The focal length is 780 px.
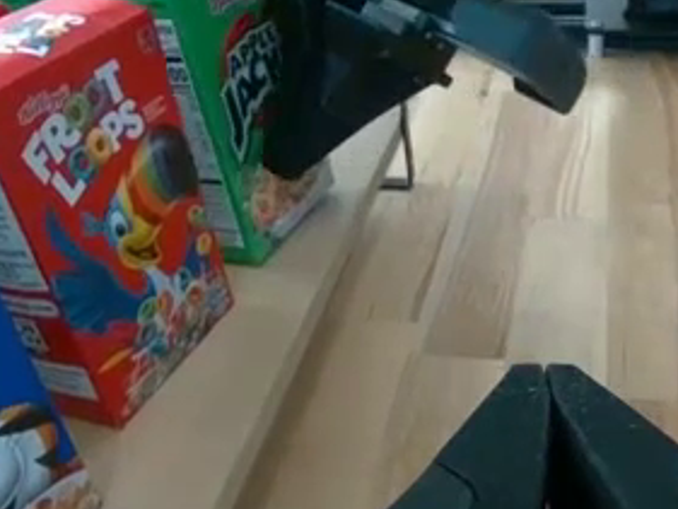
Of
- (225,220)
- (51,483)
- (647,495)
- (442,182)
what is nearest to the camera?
(647,495)

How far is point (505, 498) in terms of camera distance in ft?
0.213

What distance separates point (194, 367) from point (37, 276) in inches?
2.97

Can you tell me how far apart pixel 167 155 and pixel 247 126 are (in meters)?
0.060

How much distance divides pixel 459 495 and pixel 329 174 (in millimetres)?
335

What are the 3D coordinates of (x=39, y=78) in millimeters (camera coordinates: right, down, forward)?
(-79, -48, 229)

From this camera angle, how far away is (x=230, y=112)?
1.056 ft

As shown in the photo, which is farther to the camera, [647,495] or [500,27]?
[500,27]

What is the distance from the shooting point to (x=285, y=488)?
301 millimetres

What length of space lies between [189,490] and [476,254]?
0.689 ft

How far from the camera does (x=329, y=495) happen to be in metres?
0.295

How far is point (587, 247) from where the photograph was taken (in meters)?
0.399

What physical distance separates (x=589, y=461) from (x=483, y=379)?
0.856ft

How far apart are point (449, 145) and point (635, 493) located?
461 mm

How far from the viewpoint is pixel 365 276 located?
16.02 inches

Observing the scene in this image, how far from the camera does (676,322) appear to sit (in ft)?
1.117

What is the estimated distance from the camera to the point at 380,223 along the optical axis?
1.468 feet

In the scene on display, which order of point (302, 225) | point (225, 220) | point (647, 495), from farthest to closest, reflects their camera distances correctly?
point (302, 225), point (225, 220), point (647, 495)

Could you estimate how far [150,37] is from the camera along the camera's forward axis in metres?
0.265

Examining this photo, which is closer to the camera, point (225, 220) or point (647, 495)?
point (647, 495)

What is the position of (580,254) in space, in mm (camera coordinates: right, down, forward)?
(126, 0, 394)

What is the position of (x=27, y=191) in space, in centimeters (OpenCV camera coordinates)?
(-8.3, -1.7, 23.1)

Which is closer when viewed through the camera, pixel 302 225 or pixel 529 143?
pixel 302 225
